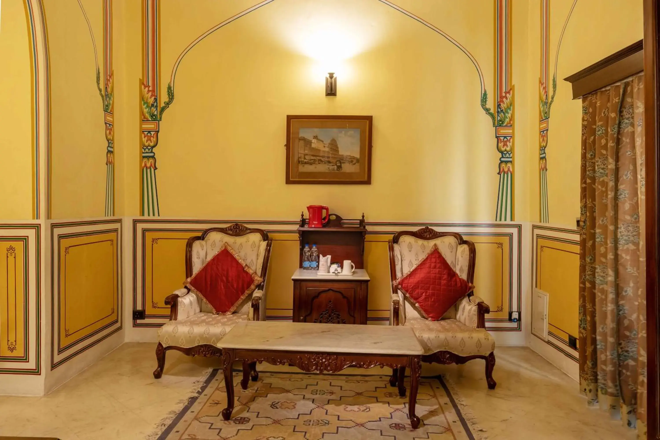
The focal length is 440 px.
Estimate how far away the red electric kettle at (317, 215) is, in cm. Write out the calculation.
Endpoints: (317, 204), (317, 227)
Actual span ≈ 23.0 cm
Apparent span = 227 - 204 = 23 px
Depth = focal length · actual span / apparent span = 440 · 23.0 / 23 = 440.0 cm
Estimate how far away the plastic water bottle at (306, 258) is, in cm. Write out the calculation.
Endpoints: (306, 243), (306, 269)
Actual span ≈ 26.3 cm
Apparent span = 269 - 243 = 26 px
Depth = focal length · actual span / apparent span = 440 · 26.3 / 26 = 445.1 cm
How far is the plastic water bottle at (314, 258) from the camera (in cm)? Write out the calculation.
Endpoints: (314, 243), (314, 270)
Actual span ≈ 26.6 cm
Apparent span = 270 - 243 = 27 px
Depth = focal length · actual span / apparent span = 440 · 26.6 / 27 = 433.5 cm
